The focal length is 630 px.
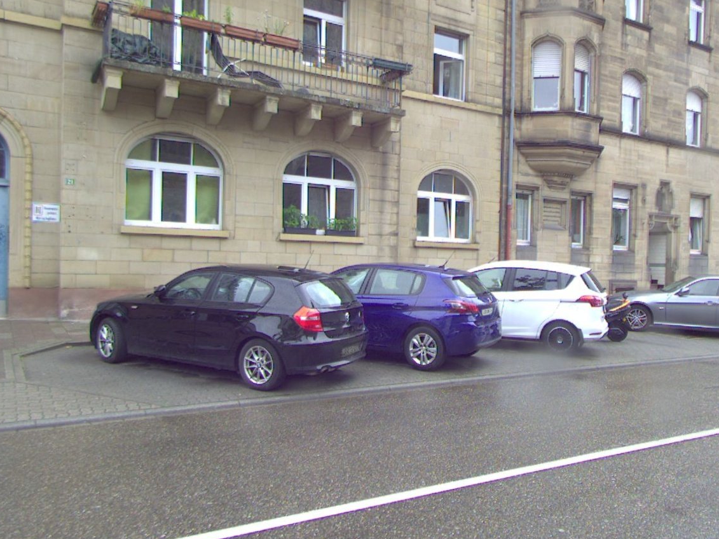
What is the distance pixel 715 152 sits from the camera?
2302 cm

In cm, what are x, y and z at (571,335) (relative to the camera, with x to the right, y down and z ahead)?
(367, 111, 1068)

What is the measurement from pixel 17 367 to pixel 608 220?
18.8 metres

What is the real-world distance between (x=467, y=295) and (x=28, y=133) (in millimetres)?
8795

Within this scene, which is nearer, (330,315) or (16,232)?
(330,315)

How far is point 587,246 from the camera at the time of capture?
777 inches

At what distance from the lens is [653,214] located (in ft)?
70.6

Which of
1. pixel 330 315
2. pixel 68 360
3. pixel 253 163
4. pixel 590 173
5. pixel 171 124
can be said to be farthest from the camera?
pixel 590 173

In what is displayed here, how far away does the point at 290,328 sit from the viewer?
747 centimetres

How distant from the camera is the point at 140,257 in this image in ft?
41.6

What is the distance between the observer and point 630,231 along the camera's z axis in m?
20.8

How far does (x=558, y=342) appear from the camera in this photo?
37.5ft

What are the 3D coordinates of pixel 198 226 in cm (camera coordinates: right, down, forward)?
(-335, -86, 1318)

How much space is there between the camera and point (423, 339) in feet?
29.9

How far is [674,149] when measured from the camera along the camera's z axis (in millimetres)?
21777

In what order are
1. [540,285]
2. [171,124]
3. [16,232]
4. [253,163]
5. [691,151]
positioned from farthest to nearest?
[691,151] > [253,163] > [171,124] > [16,232] > [540,285]

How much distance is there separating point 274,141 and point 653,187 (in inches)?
593

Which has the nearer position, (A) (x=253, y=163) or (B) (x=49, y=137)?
(B) (x=49, y=137)

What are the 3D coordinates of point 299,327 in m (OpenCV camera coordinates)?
(-0.70, 0.66, 7.36)

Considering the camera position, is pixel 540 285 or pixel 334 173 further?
pixel 334 173

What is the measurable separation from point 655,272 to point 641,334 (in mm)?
10071

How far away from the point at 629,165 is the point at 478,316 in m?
14.0

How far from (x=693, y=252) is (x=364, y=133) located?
14489 millimetres
